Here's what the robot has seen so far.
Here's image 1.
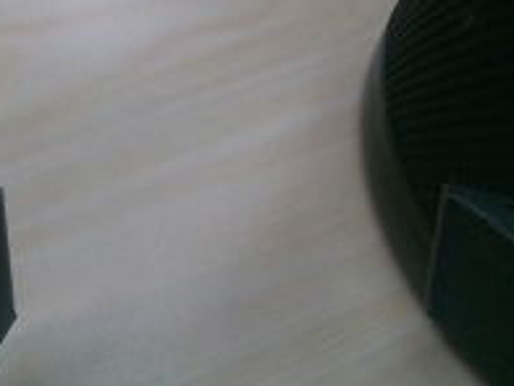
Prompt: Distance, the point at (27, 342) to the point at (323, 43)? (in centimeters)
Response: ~13.1 cm

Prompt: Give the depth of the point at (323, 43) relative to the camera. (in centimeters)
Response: ~19.2 cm

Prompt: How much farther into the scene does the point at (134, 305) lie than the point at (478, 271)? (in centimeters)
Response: ~4.1 cm

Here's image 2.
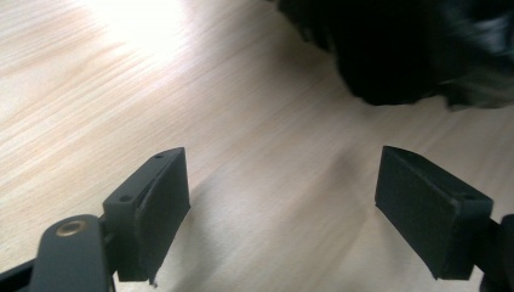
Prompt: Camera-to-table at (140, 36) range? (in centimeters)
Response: ~16.1 cm

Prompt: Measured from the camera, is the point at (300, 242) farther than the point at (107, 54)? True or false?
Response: false

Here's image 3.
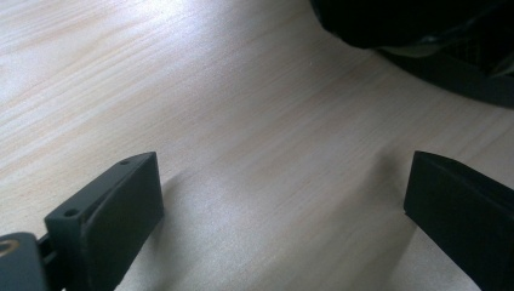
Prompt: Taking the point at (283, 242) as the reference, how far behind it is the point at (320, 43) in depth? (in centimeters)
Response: ~4.6 cm

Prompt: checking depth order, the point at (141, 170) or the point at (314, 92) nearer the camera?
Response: the point at (141, 170)

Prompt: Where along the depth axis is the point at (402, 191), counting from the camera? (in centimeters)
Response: ~10.5 cm

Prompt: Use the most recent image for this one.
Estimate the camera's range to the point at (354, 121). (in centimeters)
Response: ~11.9 cm

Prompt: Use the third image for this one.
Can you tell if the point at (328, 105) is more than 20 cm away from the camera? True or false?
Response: false

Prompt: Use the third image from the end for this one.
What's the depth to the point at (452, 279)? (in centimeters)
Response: ~9.6 cm

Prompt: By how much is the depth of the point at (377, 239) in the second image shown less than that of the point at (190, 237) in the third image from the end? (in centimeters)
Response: 3.5 cm

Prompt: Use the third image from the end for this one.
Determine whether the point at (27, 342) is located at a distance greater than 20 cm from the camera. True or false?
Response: false

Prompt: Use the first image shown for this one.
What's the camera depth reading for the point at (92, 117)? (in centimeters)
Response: ~15.5 cm

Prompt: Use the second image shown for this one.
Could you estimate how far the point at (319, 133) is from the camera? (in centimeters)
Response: ~13.2 cm

